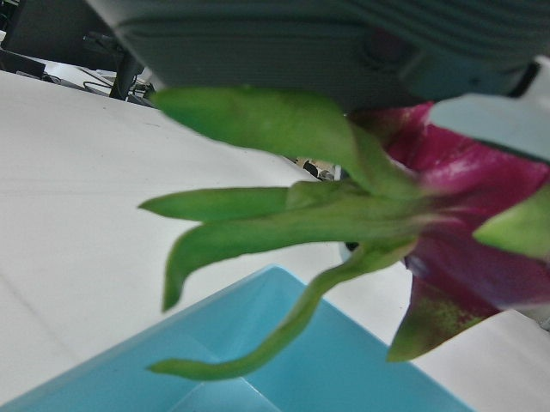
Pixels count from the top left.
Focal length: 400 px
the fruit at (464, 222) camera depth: 11.6 cm
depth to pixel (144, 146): 74.3 cm
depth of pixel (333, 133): 9.1 cm
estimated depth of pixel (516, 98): 7.9 cm
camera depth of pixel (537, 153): 8.4 cm
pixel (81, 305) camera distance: 31.9 cm
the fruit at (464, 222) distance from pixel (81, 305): 30.3 cm
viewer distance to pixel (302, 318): 14.8 cm
